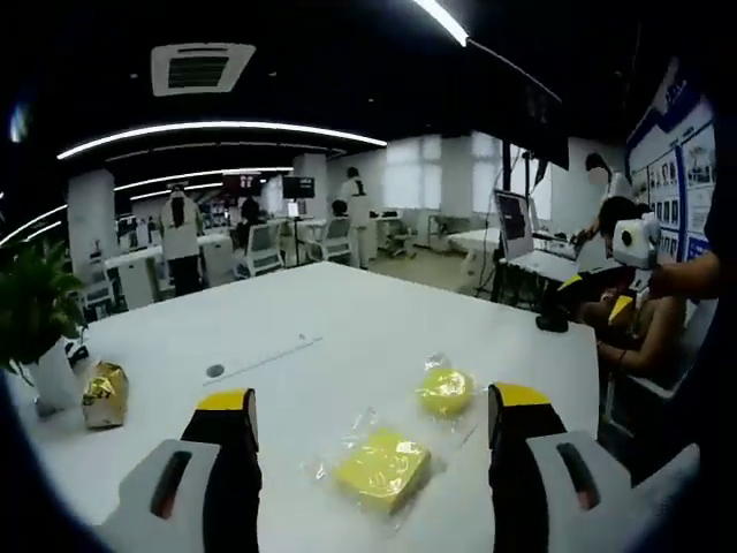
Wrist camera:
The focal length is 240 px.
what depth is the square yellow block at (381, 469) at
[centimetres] Approximately 19.0 cm
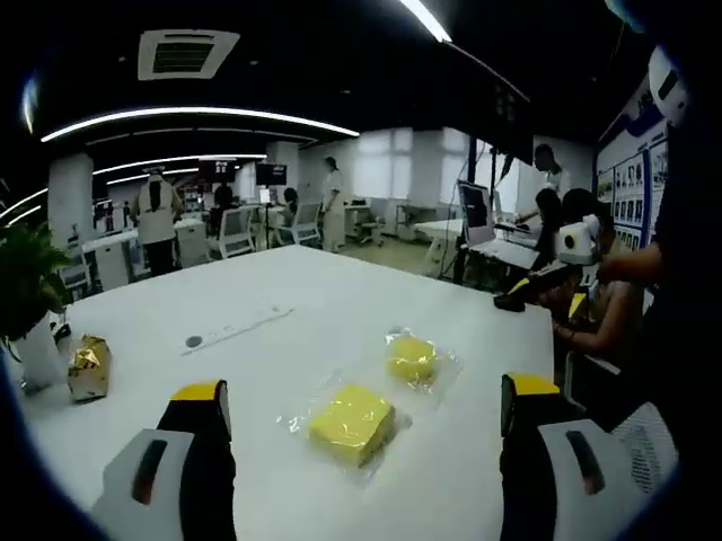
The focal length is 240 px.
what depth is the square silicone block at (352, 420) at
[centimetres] Approximately 22.7 cm
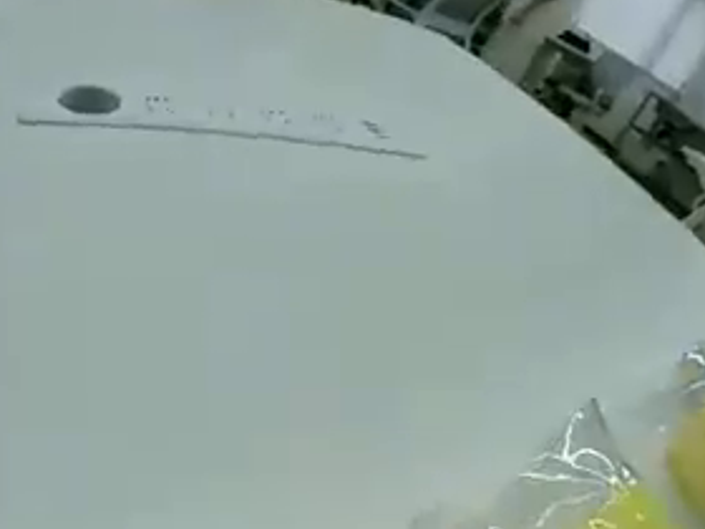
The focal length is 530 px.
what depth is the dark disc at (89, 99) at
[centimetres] Approximately 29.6 cm
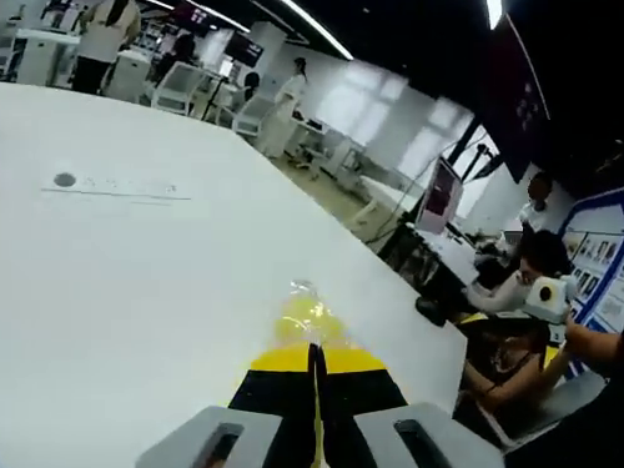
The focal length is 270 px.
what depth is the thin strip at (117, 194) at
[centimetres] Approximately 33.1 cm
